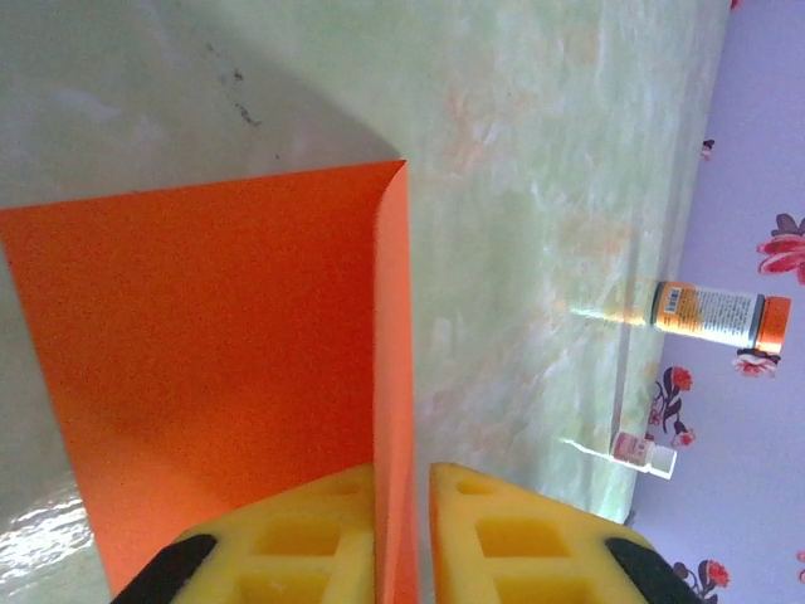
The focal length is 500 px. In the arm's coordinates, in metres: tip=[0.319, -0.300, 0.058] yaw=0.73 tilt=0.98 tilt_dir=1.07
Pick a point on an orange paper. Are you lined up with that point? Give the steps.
Orange paper: pixel (219, 326)
Going straight down, the gripper lands at: (270, 400)
Gap right in the picture ≈ -0.012 m
Gap up in the picture ≈ 0.021 m
Picture right, in the arm's axes = (cos(yaw), sin(yaw)) = (cos(0.73), sin(0.73)) = (0.745, 0.667)
Picture up, in the arm's axes = (-sin(yaw), cos(yaw)) = (-0.667, 0.745)
Move = gap right × picture right + gap up × picture up = -0.012 × (0.745, 0.667) + 0.021 × (-0.667, 0.745) = (-0.023, 0.008) m
Target = tip + move = (0.319, -0.300) + (-0.023, 0.008) = (0.296, -0.292) m
Length of the move = √((-0.023)² + 0.008²) = 0.024 m
Lined up (within 0.02 m)? 0.024 ≥ 0.02, so no
